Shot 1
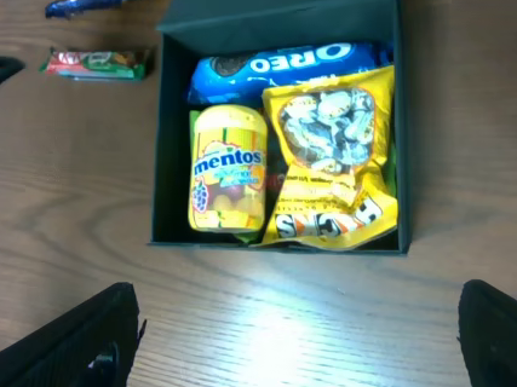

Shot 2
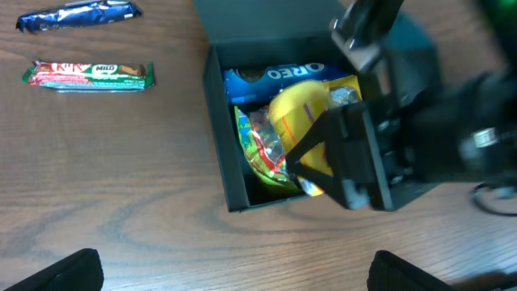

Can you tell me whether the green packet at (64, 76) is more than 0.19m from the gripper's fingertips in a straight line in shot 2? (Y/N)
Y.

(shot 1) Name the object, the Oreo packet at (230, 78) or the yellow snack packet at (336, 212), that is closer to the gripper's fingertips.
The yellow snack packet.

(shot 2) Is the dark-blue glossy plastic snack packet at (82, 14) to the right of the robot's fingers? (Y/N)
N.

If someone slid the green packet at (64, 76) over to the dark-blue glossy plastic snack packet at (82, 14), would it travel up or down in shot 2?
Up.

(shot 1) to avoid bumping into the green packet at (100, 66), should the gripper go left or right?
Right.

